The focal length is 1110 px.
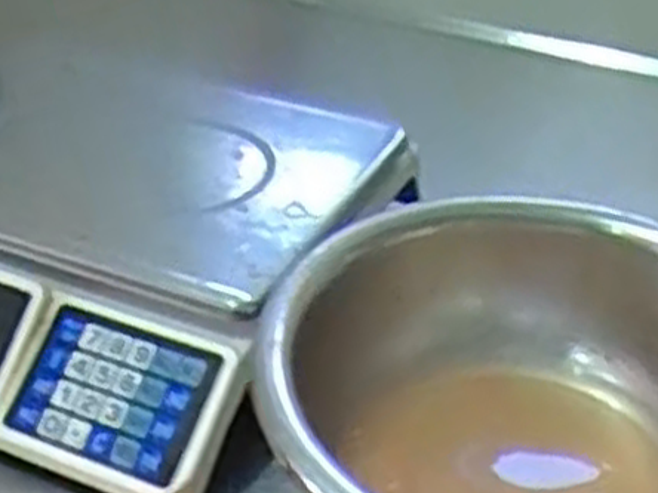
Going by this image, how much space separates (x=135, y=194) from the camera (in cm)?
106.1

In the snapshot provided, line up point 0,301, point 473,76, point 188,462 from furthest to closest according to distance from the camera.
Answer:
point 473,76, point 0,301, point 188,462

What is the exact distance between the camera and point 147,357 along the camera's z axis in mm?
621

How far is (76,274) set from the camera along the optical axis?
64.7 cm

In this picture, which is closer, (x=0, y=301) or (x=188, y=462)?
(x=188, y=462)

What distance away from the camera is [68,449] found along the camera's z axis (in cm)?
61.6

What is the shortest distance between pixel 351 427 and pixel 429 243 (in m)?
0.118

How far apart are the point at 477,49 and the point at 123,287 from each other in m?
0.515

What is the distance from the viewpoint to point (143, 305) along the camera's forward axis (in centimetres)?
63.0

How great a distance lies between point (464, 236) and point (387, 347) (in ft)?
0.263

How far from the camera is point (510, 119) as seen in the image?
1.114 m

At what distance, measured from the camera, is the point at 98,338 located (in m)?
0.627

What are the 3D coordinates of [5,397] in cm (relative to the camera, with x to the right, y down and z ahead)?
(-18.7, 8.7, 63.5)

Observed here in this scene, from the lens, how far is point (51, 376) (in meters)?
0.632

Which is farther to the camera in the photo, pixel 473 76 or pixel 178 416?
pixel 473 76

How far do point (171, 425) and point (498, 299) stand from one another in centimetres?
19.6

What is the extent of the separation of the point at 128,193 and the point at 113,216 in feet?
0.191

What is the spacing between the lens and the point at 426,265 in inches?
25.78

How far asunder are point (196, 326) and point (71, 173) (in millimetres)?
476

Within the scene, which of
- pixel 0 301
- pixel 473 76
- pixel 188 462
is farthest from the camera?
pixel 473 76

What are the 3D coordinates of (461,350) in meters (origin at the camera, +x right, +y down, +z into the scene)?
(0.077, 0.060, 0.642)

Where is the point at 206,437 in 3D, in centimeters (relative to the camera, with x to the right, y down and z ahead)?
(-6.6, 10.2, 58.9)
